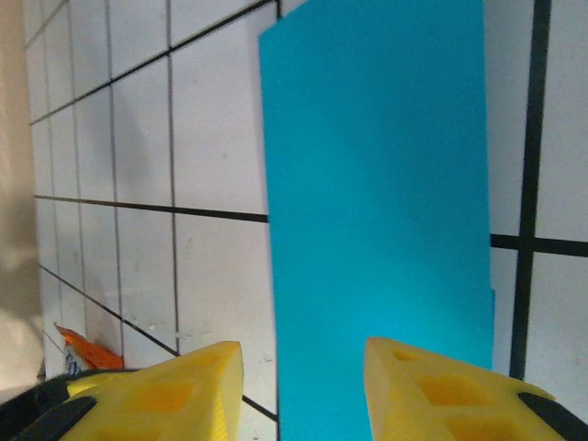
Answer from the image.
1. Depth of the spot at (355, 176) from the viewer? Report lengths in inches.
5.4
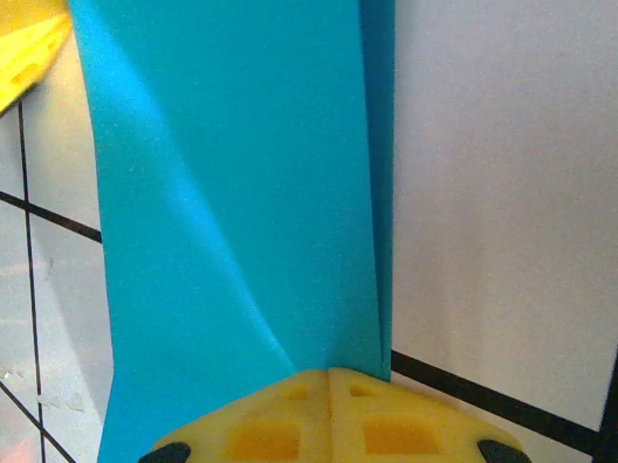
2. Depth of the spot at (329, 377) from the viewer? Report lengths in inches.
3.3
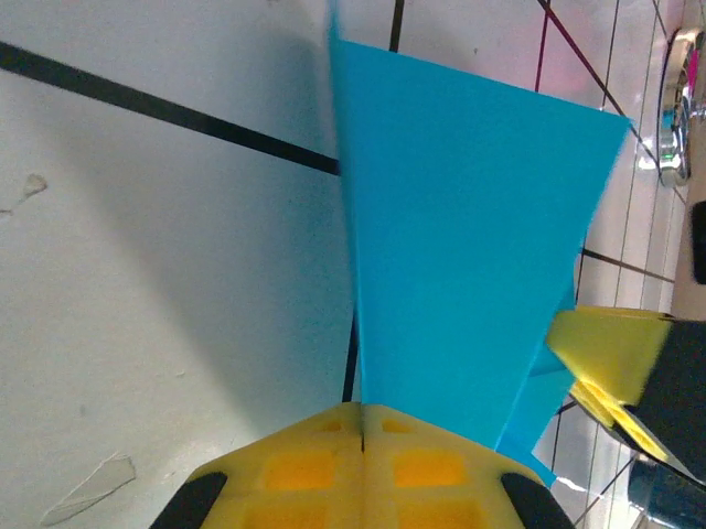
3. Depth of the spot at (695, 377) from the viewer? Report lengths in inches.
5.8
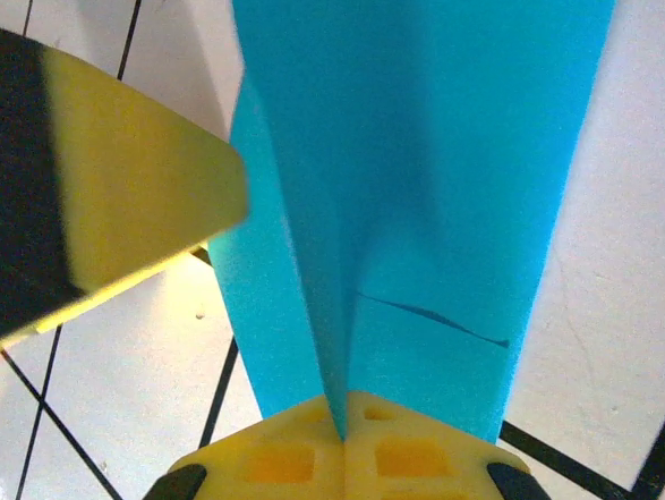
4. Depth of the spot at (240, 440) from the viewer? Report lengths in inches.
2.8
